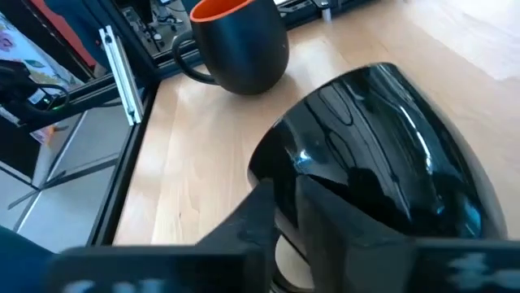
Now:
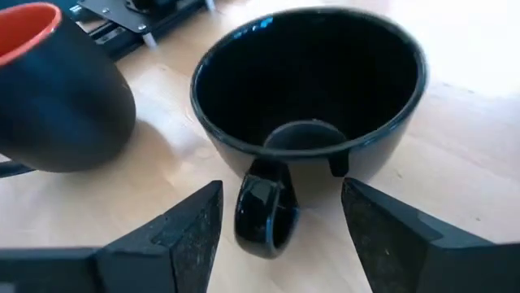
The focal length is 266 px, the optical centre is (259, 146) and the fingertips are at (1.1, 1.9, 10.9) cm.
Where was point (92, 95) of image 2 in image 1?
[259, 46]
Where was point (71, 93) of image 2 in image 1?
[248, 42]
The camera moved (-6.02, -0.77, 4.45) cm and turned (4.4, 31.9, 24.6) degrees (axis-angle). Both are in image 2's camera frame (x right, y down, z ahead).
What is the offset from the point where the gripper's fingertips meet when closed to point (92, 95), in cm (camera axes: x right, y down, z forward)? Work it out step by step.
Match in image 1: (259, 46)
Lens distortion: too large to triangulate
Depth by eye: about 18.7 cm
Right of the camera: about -11.9 cm
Down from the camera: about -3.6 cm
From the fingertips = (right, down, depth) - fingertips = (-11.9, -3.6, 18.7) - (1.1, 1.9, 10.9) = (-13.0, -5.5, 7.8) cm
Between the fingers? no
